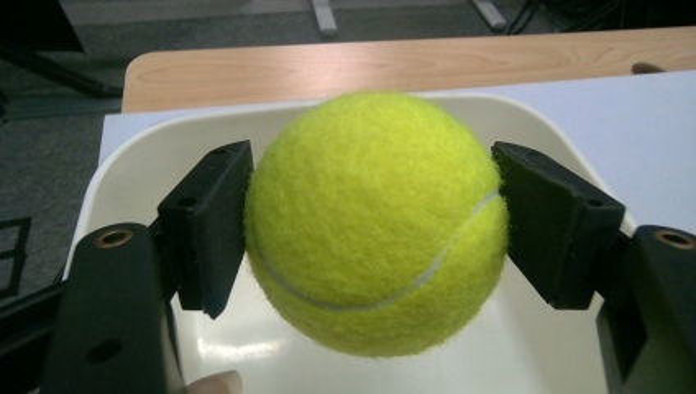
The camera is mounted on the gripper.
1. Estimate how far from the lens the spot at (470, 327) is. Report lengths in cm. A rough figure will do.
Approximately 20 centimetres
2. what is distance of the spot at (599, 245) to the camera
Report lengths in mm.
Approximately 76 millimetres
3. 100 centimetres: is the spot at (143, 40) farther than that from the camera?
Yes
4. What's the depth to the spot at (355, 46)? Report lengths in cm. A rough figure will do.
Approximately 37 centimetres
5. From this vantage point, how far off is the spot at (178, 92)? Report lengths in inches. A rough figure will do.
Approximately 12 inches
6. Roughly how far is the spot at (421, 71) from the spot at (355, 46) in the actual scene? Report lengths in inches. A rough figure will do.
Approximately 3 inches
